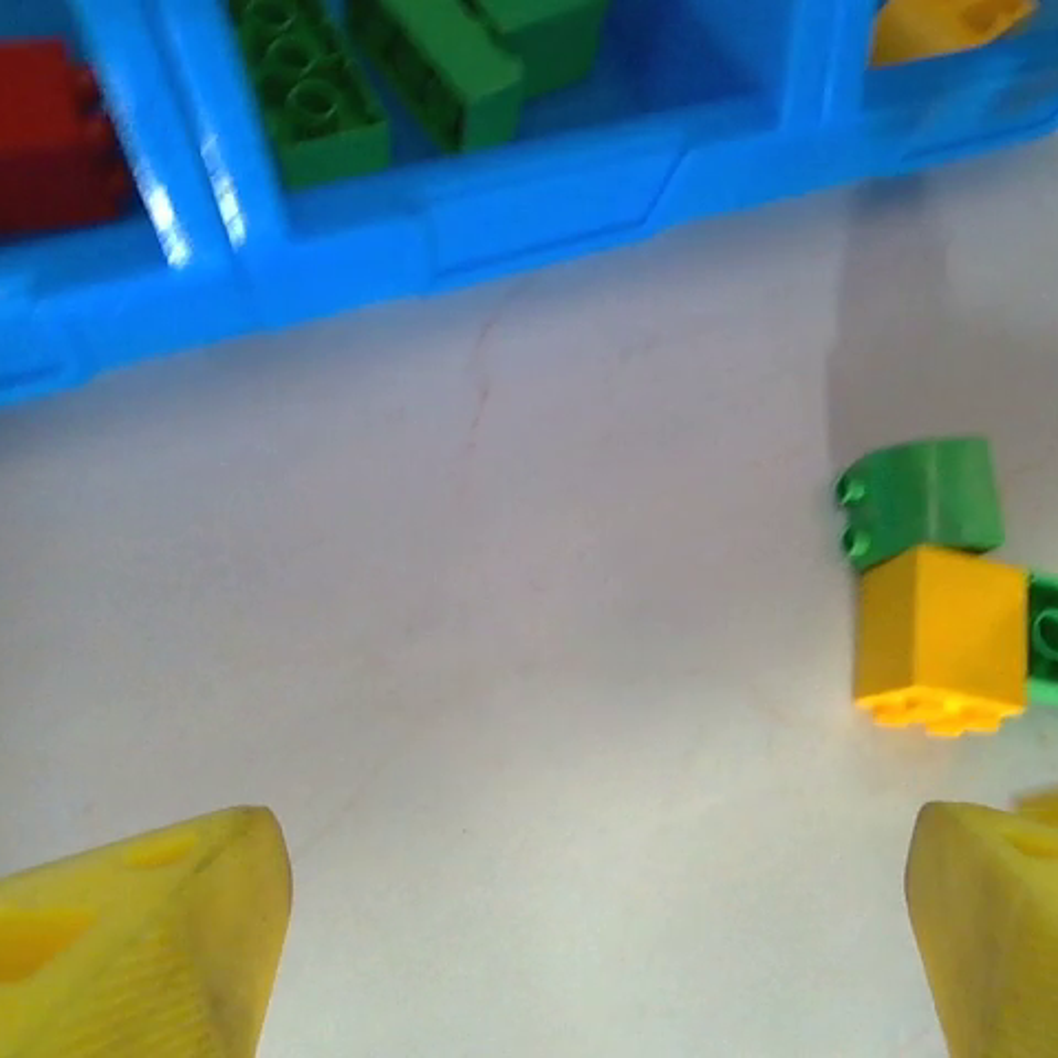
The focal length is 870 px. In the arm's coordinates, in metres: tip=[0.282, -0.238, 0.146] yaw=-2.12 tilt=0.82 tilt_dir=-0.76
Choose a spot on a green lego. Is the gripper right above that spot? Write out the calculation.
Green lego: at (913, 494)
Spot straight below the gripper: (481, 847)
Gap right in the image ~ 0.112 m
Gap up in the image ~ 0.089 m
Image right, in the arm's axes = (cos(yaw), sin(yaw)) = (cos(-2.12), sin(-2.12)) = (-0.522, -0.853)
Image up, in the arm's axes = (-sin(yaw), cos(yaw)) = (0.853, -0.522)
Move = gap right * image right + gap up * image up = 0.112 * (-0.522, -0.853) + 0.089 * (0.853, -0.522) = (0.017, -0.142) m
Target = tip + move = (0.282, -0.238) + (0.017, -0.142) = (0.299, -0.380) m
Length of the move = sqrt(0.017**2 + (-0.142)**2) = 0.143 m
Lined up (within 0.02 m)? 0.143 >= 0.02, so no
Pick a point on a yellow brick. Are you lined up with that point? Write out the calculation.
Yellow brick: at (942, 616)
Spot straight below the gripper: (481, 847)
Gap right in the image ~ 0.111 m
Gap up in the image ~ 0.054 m
Image right, in the arm's axes = (cos(yaw), sin(yaw)) = (cos(-2.12), sin(-2.12)) = (-0.522, -0.853)
Image up, in the arm's axes = (-sin(yaw), cos(yaw)) = (0.853, -0.522)
Move = gap right * image right + gap up * image up = 0.111 * (-0.522, -0.853) + 0.054 * (0.853, -0.522) = (-0.012, -0.123) m
Target = tip + move = (0.282, -0.238) + (-0.012, -0.123) = (0.270, -0.361) m
Length of the move = sqrt((-0.012)**2 + (-0.123)**2) = 0.124 m
Lined up (within 0.02 m)? 0.124 >= 0.02, so no
